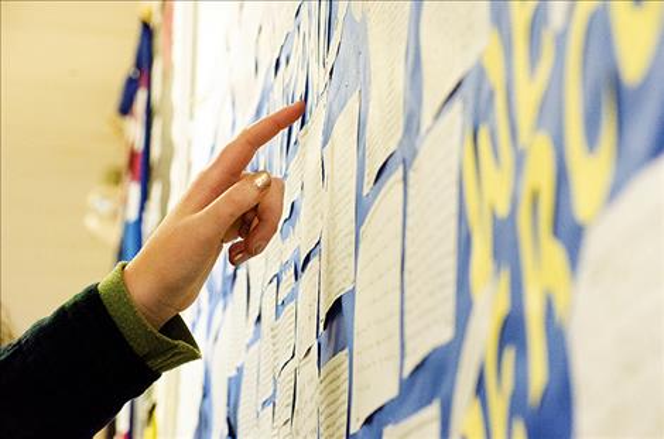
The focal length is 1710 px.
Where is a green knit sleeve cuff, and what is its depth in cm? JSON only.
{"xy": [143, 332], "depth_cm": 130.4}
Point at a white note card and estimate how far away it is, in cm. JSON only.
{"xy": [433, 240], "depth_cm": 93.3}
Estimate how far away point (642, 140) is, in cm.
75.9
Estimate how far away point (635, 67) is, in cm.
76.7
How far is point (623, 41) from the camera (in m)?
0.772
